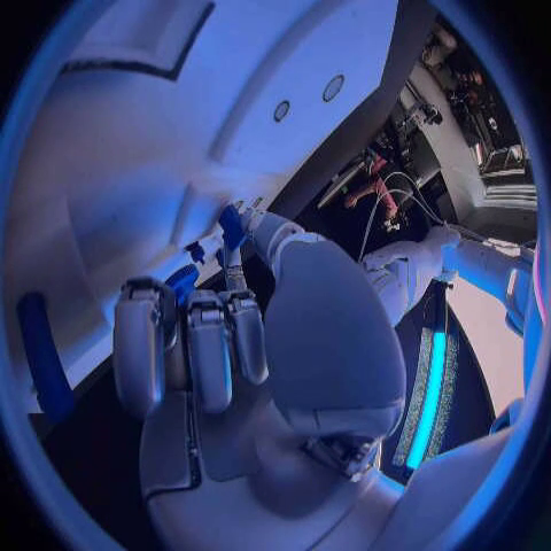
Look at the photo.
1. Give me the depth of the point at (325, 117).
Options: 11.3 cm | 3.1 cm | 5.9 cm
11.3 cm
2. Hey, which is nearer the camera, the point at (206, 217) or the point at (199, 148)?
Options: the point at (206, 217) | the point at (199, 148)
the point at (199, 148)
3. What is the range offset of the point at (232, 209) behind the point at (186, 201)?
Options: 3.5 cm | 7.6 cm
3.5 cm
4. How far is the point at (170, 229) from where the picture was taken?
Options: 4.5 cm | 0.9 cm | 2.0 cm | 9.8 cm
9.8 cm
5. Is the point at (222, 195) less than 5.1 cm out from the lens?
Options: Yes | No
No
6. What distance is there between the point at (170, 229) and the point at (232, 209)?
Options: 5.1 cm | 3.5 cm | 7.5 cm | 2.4 cm
5.1 cm
